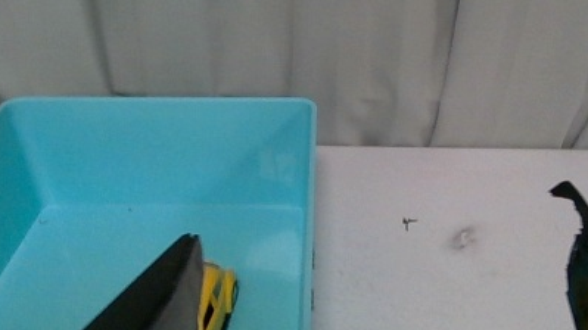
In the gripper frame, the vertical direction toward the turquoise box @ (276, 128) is down.
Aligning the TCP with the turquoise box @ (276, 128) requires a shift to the left.
